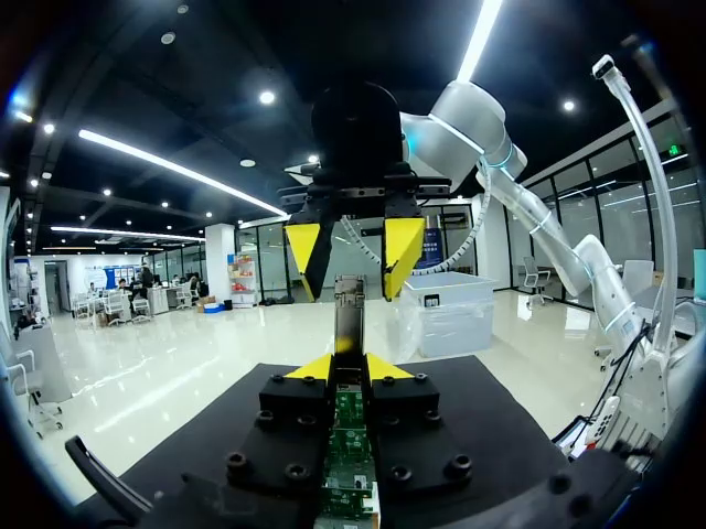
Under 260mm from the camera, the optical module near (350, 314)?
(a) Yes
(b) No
a
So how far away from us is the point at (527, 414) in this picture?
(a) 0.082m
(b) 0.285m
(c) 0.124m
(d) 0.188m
b
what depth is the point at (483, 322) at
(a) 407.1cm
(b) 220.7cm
b
